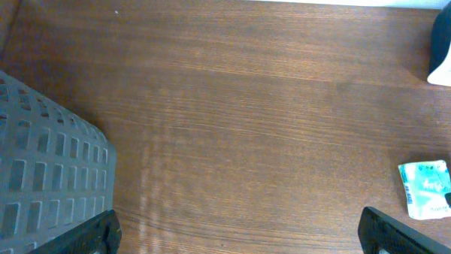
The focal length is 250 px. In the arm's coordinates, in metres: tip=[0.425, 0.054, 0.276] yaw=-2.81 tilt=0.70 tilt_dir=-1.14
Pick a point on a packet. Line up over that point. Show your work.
Packet: pixel (425, 175)
Where the gripper would land: (256, 203)
Offset right in the image ≈ 0.233 m
Offset up in the image ≈ 0.038 m
Image right, in the arm's axes = (cos(yaw), sin(yaw)) = (cos(-2.81), sin(-2.81)) = (-0.946, -0.326)
Image up, in the arm's axes = (-sin(yaw), cos(yaw)) = (0.326, -0.946)
Move = offset right × image right + offset up × image up = 0.233 × (-0.946, -0.326) + 0.038 × (0.326, -0.946) = (-0.208, -0.112) m
Goal = tip + move = (0.425, 0.054) + (-0.208, -0.112) = (0.217, -0.058) m
Length of the move = √((-0.208)² + (-0.112)²) = 0.236 m
Lined up already (within 0.02 m)? 0.236 ≥ 0.02, so no
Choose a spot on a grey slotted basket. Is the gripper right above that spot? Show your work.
Grey slotted basket: pixel (57, 152)
Where the gripper would land: (256, 203)
Offset right in the image ≈ -0.208 m
Offset up in the image ≈ 0.053 m
Image right, in the arm's axes = (cos(yaw), sin(yaw)) = (cos(-2.81), sin(-2.81)) = (-0.946, -0.326)
Image up, in the arm's axes = (-sin(yaw), cos(yaw)) = (0.326, -0.946)
Move = offset right × image right + offset up × image up = -0.208 × (-0.946, -0.326) + 0.053 × (0.326, -0.946) = (0.214, 0.018) m
Goal = tip + move = (0.425, 0.054) + (0.214, 0.018) = (0.639, 0.072) m
Length of the move = √(0.214² + 0.018²) = 0.215 m
Lined up (within 0.02 m)? 0.215 ≥ 0.02, so no
